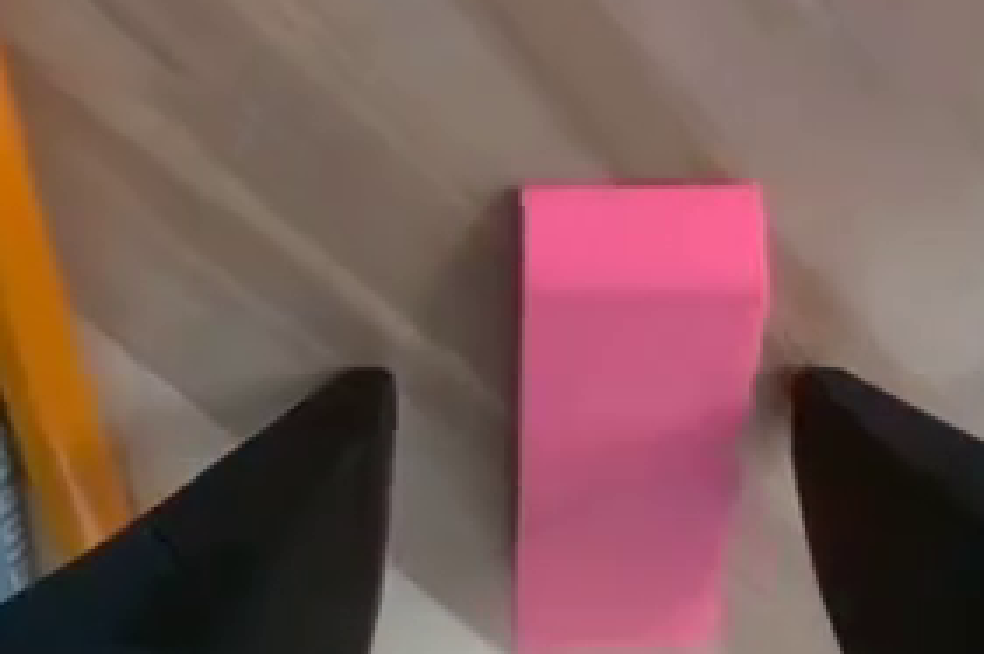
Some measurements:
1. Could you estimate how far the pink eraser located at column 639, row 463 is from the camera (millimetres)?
That's 106 millimetres.
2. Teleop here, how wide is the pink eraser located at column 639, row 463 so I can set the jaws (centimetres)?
Around 2.1 centimetres across.
